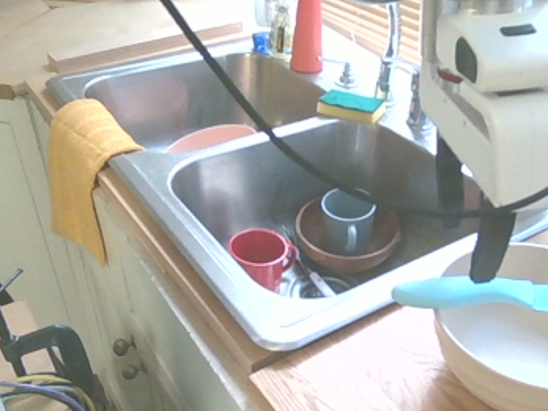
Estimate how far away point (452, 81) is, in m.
0.43
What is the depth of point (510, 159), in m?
0.38
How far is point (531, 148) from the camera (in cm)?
37.7
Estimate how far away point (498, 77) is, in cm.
36.3
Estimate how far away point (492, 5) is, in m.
0.38
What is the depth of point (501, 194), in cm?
39.0
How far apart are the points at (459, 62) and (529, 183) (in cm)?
8.9
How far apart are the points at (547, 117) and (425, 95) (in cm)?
18.0
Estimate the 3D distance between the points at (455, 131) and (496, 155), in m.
0.09
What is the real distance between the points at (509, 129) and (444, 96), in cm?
12.3
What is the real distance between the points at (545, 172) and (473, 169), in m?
0.06
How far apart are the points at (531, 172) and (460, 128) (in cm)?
8.6
